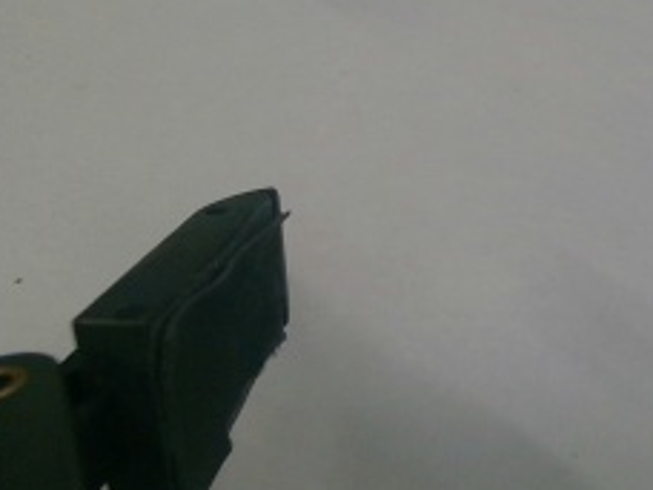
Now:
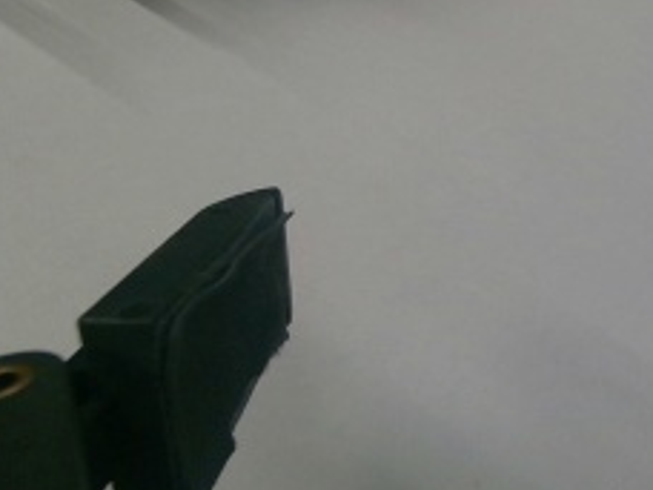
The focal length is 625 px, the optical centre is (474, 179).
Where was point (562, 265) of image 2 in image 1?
[643, 222]
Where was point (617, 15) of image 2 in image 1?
out of view
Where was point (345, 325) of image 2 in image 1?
[422, 271]
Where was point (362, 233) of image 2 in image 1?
[436, 177]
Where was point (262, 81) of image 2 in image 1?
[327, 14]
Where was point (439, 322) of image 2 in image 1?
[519, 274]
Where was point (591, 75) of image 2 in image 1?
out of view
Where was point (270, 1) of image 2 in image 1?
out of view
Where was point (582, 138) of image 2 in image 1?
out of view
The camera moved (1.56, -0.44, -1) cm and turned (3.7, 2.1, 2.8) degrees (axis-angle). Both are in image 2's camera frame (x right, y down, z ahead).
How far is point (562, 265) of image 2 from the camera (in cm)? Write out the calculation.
In image 1: (643, 222)
Lens distortion: small
Corrected for the turn = (643, 222) rotated by (-3.7, -2.1, -2.8) degrees = (622, 254)
Parallax in x = 622 − 562 = 60 px
Pixels from centre = 622 − 474 = 148 px
Depth = (focal length × move right − pixels from centre × move ahead) / parallax = (625 × 1.56 − 148 × (-1)) / 60 = (975 − (-148)) / 60 = 1123 / 60 = 18.7 cm
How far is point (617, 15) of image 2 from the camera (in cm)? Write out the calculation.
In image 1: out of view, so can't triangulate
Depth ≈ 33.7 cm
